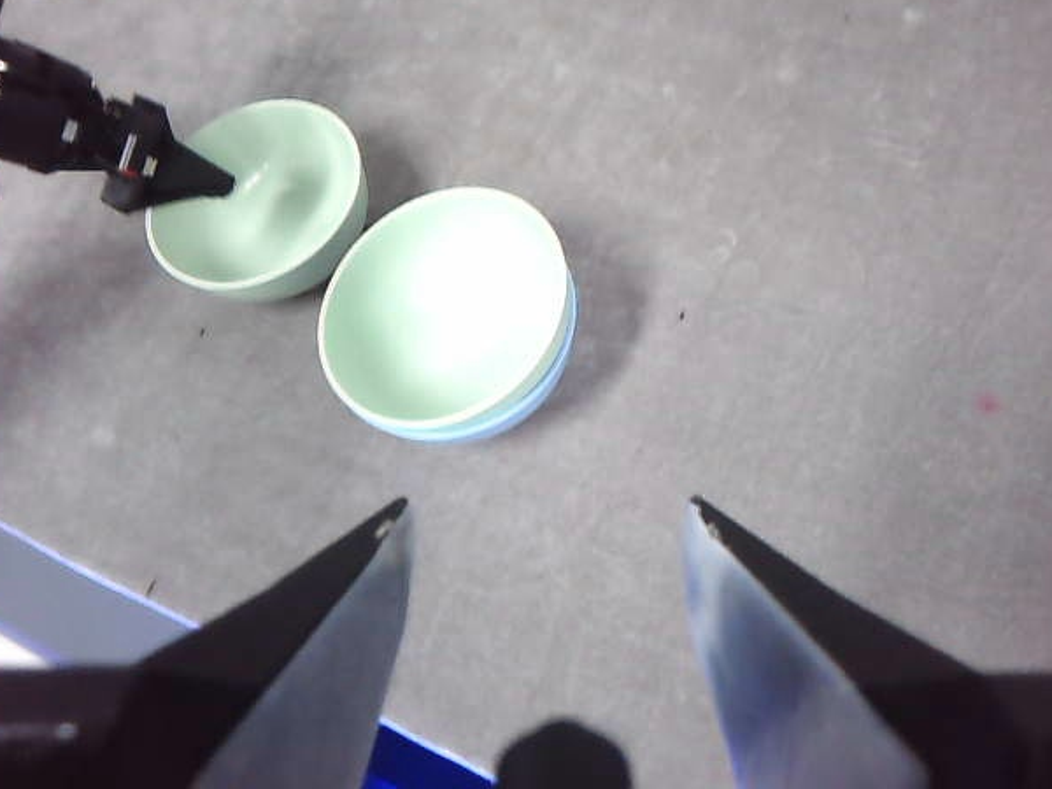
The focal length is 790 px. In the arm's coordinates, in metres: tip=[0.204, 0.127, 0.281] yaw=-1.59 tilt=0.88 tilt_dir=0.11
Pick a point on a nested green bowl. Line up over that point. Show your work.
Nested green bowl: pixel (440, 307)
Where the gripper would land: (634, 698)
Offset right in the image ≈ -0.101 m
Offset up in the image ≈ 0.204 m
Image right, in the arm's axes = (cos(yaw), sin(yaw)) = (cos(-1.59), sin(-1.59)) = (-0.019, -1.000)
Image up, in the arm's axes = (-sin(yaw), cos(yaw)) = (1.000, -0.019)
Move = offset right × image right + offset up × image up = -0.101 × (-0.019, -1.000) + 0.204 × (1.000, -0.019) = (0.206, 0.097) m
Goal = tip + move = (0.204, 0.127) + (0.206, 0.097) = (0.410, 0.224) m
Length of the move = √(0.206² + 0.097²) = 0.228 m
Lined up to begin with (within 0.02 m)? 0.228 ≥ 0.02, so no
